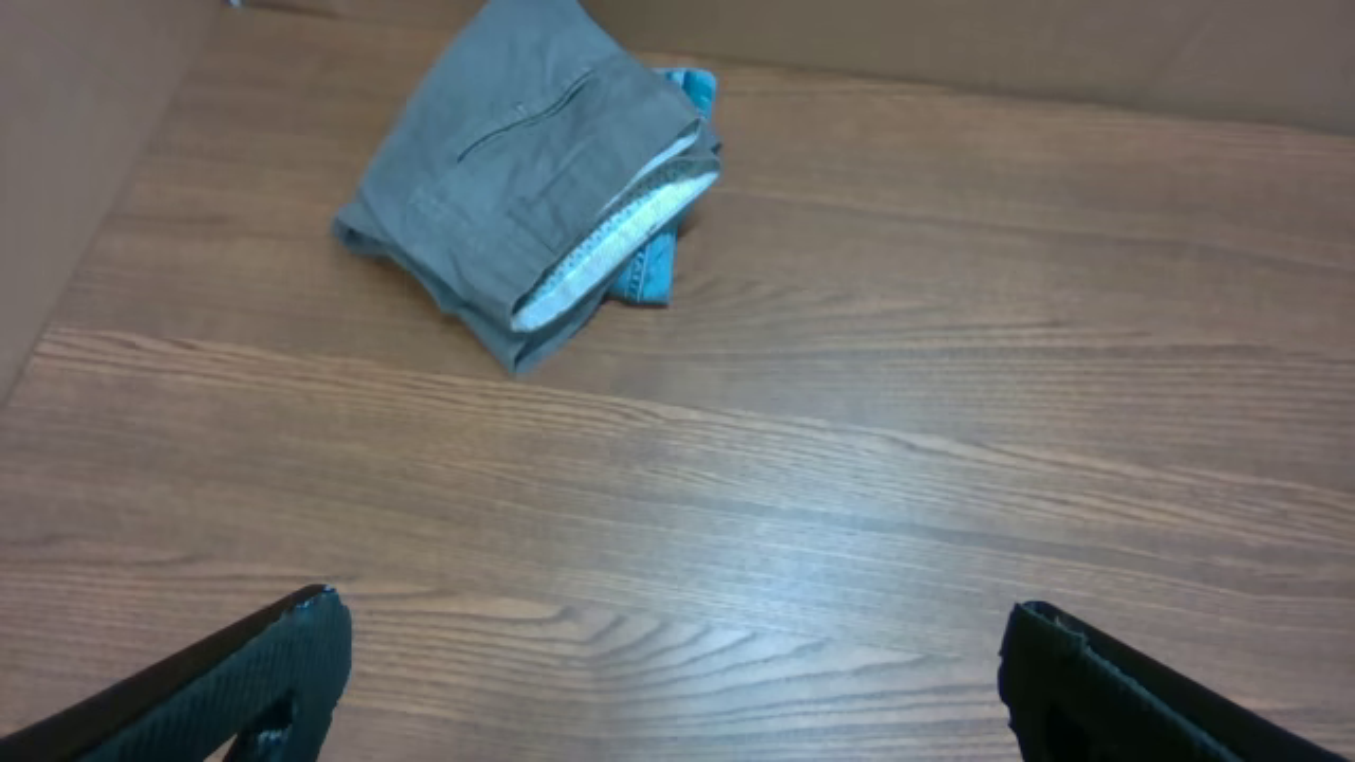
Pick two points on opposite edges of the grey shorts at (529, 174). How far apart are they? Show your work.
Actual size: about 23.8 cm
Edges: (432, 292), (629, 55)
Size in pixels = sqrt((629 - 432)^2 + (292 - 55)^2) = 308 px
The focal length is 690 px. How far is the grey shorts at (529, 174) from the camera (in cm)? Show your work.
Depth = focal length * actual size / size in pixels = 690 * 23.8 / 308 = 53.3 cm
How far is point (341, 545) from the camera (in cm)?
49.6
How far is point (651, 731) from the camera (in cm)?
45.5
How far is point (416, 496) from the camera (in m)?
0.512
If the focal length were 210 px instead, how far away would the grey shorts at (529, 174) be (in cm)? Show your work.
Depth = focal length * actual size / size in pixels = 210 * 23.8 / 308 = 16.2 cm
